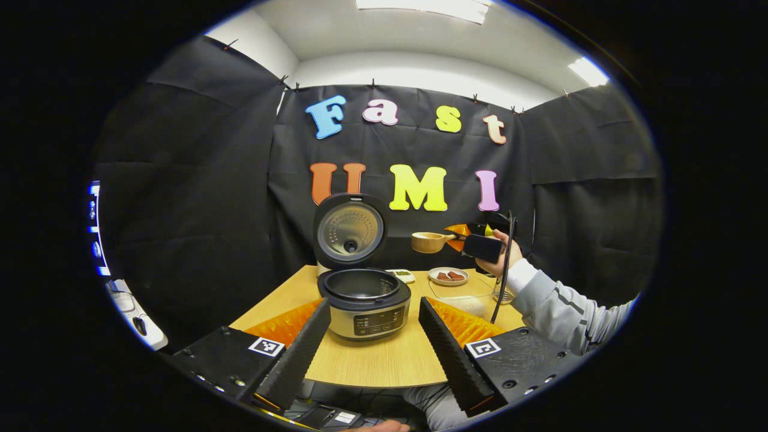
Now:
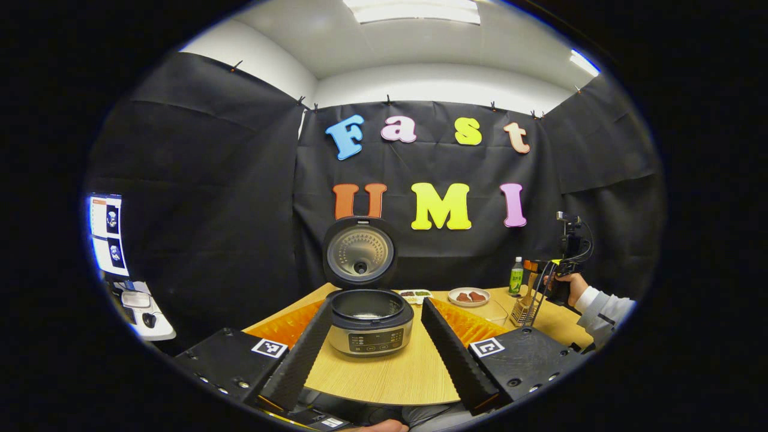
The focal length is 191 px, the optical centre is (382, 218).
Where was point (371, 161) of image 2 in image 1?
[350, 141]
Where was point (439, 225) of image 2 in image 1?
[416, 206]
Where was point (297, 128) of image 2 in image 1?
[276, 106]
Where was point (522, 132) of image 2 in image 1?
[500, 124]
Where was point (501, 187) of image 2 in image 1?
[477, 173]
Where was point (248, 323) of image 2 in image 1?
[229, 316]
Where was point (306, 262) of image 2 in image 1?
[282, 244]
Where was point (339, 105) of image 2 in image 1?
[321, 85]
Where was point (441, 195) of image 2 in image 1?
[419, 177]
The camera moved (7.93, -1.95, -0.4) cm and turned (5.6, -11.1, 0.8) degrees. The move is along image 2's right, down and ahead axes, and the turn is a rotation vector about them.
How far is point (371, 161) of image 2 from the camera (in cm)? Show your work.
Match in image 1: (350, 141)
Lens distortion: too large to triangulate
Depth ≈ 107.2 cm
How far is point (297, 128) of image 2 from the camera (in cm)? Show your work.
Match in image 1: (276, 106)
Lens distortion: too large to triangulate
Depth ≈ 105.5 cm
